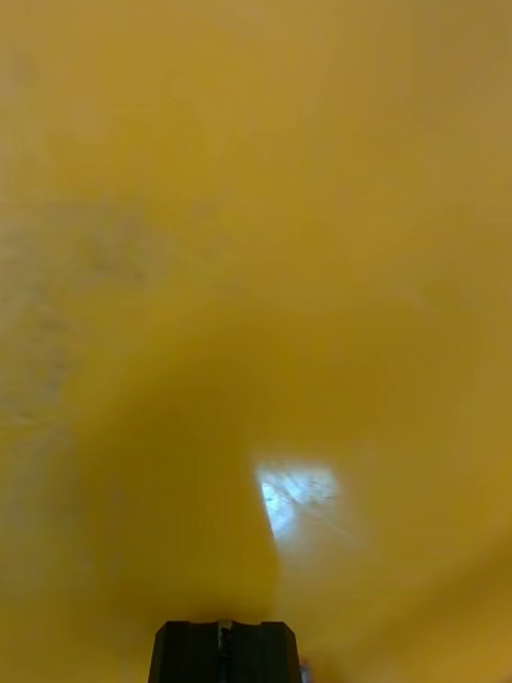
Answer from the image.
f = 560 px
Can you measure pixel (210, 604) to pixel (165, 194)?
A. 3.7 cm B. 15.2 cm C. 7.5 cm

C. 7.5 cm

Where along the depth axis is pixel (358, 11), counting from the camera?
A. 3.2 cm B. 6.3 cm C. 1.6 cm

B. 6.3 cm

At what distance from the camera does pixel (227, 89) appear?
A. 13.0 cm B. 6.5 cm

B. 6.5 cm

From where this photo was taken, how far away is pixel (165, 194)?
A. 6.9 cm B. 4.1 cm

A. 6.9 cm

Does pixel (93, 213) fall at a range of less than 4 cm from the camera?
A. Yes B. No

B. No

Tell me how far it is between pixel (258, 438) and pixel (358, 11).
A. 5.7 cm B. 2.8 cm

A. 5.7 cm

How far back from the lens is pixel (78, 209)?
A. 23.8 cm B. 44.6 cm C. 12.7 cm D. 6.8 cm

D. 6.8 cm

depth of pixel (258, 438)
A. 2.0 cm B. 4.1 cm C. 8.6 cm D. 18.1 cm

C. 8.6 cm

